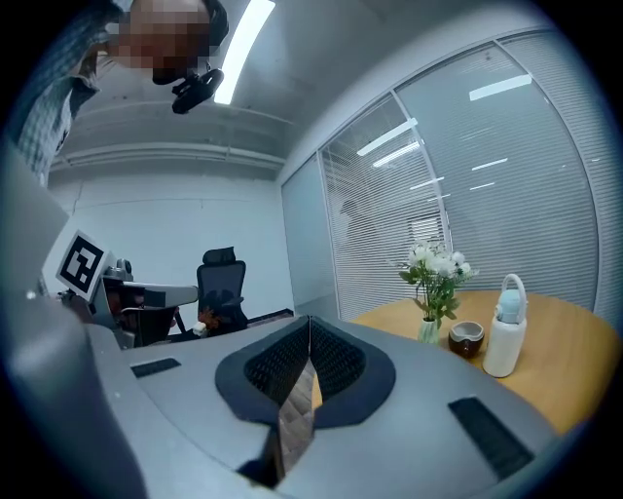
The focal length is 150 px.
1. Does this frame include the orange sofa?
No
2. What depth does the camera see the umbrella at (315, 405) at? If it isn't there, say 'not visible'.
not visible
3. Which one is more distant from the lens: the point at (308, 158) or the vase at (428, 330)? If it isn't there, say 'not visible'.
That would be the point at (308, 158).
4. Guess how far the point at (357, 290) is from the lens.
The depth is 1.35 m.
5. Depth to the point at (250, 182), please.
Roughly 2.31 m from the viewpoint.
